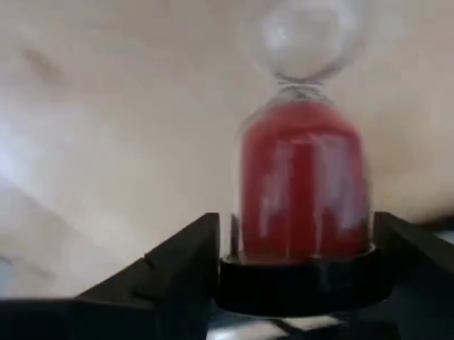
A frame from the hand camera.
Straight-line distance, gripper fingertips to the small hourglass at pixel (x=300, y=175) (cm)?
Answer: roughly 2.8 centimeters
